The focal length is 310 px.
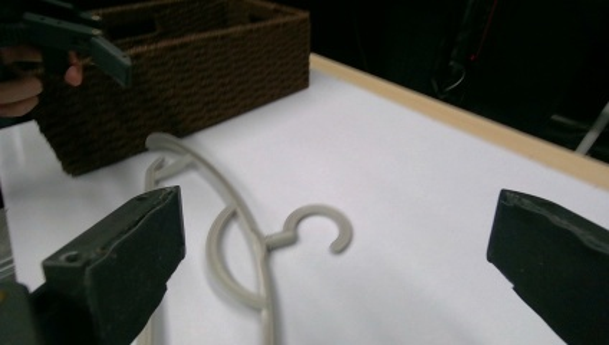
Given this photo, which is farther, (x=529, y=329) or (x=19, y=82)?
(x=19, y=82)

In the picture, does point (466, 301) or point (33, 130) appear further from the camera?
point (33, 130)

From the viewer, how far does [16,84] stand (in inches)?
10.62

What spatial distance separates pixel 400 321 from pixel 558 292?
0.186m

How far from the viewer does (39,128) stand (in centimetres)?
32.0

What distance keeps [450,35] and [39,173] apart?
1534 millimetres

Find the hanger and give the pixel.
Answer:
(237, 209)

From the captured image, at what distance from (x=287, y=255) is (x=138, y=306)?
217 millimetres

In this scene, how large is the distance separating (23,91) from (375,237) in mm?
342

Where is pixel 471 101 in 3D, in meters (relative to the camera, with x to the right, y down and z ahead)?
(0.846, -0.357, 1.566)

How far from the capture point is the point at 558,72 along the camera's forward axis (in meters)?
1.181

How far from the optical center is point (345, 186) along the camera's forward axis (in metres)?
0.350

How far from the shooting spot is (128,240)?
0.067 meters

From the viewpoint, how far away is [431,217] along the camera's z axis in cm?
31.1

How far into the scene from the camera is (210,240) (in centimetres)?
29.1

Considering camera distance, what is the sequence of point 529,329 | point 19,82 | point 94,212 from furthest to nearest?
point 94,212 > point 19,82 > point 529,329

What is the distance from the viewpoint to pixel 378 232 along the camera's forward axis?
29.9cm

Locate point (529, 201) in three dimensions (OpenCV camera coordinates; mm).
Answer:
(57, 8, 78)
